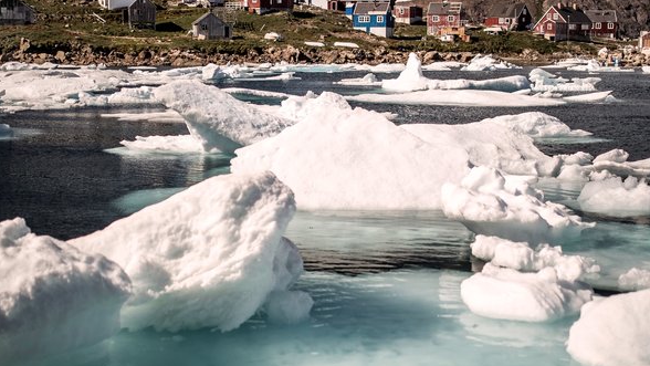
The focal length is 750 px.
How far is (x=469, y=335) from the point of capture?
874cm

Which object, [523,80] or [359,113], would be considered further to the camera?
[523,80]

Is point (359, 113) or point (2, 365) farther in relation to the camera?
point (359, 113)

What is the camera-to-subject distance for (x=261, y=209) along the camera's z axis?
342 inches

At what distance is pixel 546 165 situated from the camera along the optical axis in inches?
738

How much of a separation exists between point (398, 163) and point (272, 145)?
2838 mm

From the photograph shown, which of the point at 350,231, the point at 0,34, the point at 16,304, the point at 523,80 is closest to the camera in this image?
the point at 16,304

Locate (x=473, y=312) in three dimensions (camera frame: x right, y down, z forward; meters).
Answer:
(1.86, 1.61, 9.50)

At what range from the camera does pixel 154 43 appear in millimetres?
76238

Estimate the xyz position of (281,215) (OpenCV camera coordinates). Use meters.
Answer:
(-0.50, 0.37, 8.68)

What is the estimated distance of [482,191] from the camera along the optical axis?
12.6 meters

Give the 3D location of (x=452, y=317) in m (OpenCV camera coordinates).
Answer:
(1.57, 1.66, 9.34)

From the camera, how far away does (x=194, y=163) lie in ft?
69.3

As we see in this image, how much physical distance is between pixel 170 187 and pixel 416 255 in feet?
24.3

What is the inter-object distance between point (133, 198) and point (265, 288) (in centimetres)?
820

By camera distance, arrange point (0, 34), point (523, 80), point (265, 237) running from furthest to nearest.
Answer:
point (0, 34)
point (523, 80)
point (265, 237)

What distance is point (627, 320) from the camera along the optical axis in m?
7.71

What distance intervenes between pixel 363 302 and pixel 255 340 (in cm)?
180

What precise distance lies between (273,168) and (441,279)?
5.43 metres

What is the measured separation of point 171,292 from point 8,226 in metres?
1.87

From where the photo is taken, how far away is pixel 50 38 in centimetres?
7441

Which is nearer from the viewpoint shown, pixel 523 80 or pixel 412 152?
pixel 412 152

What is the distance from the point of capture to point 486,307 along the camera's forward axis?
941cm
